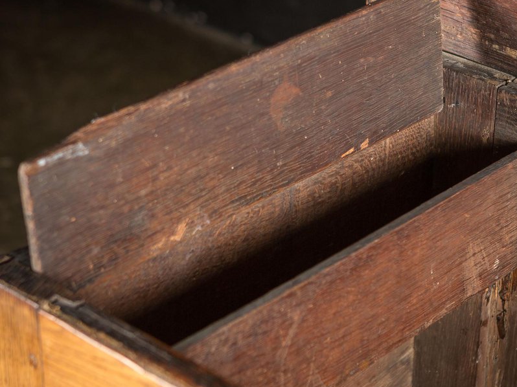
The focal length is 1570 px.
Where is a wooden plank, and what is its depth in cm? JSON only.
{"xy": [227, 147], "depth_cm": 132.6}
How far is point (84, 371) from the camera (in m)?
1.197
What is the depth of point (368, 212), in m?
1.523
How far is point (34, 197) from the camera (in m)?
1.202
